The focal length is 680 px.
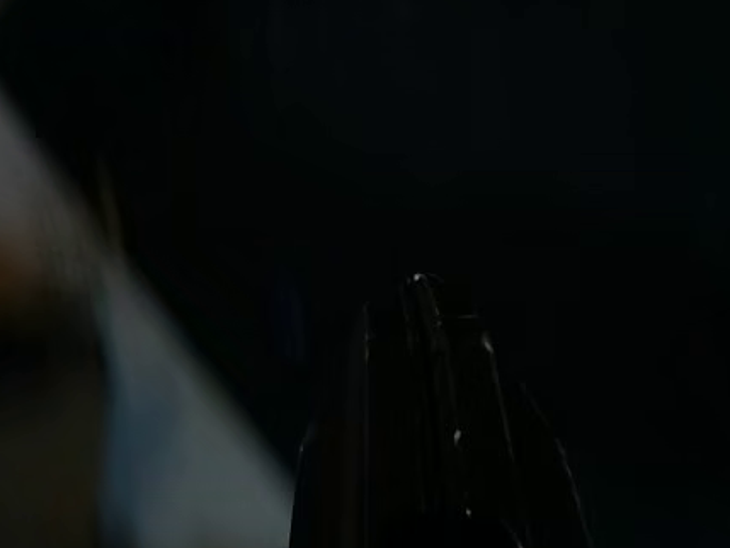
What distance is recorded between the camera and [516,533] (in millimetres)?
65

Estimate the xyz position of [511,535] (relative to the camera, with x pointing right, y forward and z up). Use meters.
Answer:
(0.014, 0.065, -0.024)

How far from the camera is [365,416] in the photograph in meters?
0.074

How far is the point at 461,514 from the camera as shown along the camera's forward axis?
66 mm

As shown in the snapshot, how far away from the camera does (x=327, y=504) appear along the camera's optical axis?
0.228 ft

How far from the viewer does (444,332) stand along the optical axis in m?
0.085

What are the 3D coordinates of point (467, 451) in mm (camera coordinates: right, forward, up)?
(11, 71, -18)

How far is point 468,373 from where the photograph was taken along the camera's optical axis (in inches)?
3.05

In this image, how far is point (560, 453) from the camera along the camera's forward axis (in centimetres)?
7.4

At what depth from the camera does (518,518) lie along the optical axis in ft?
0.216

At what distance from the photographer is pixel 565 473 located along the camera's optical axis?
0.229ft

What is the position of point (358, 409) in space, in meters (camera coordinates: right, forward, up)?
(-0.001, 0.075, -0.015)
